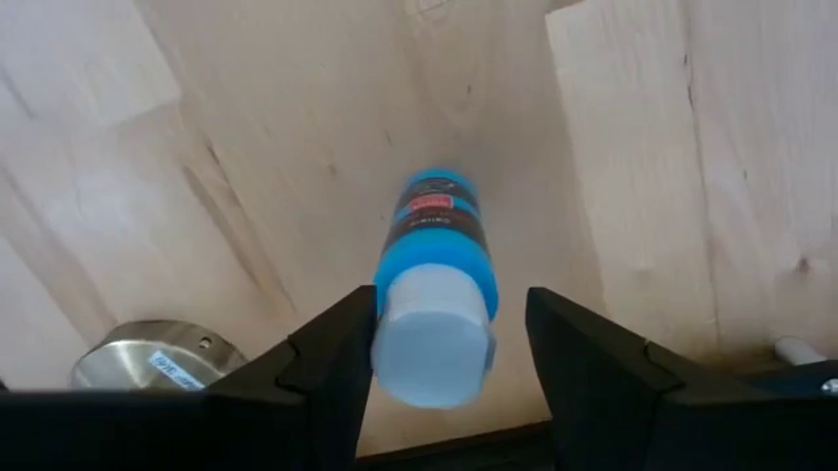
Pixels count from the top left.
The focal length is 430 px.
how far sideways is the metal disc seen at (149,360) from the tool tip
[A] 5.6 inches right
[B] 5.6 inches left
[B] 5.6 inches left
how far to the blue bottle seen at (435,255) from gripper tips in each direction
0.2 inches left, then 0.5 inches up, then 0.1 inches forward
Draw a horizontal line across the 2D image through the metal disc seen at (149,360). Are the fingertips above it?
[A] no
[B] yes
[B] yes
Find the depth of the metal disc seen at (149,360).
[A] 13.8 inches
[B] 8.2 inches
[B] 8.2 inches
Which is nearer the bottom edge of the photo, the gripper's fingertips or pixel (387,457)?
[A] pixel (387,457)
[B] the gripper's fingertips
[A] pixel (387,457)
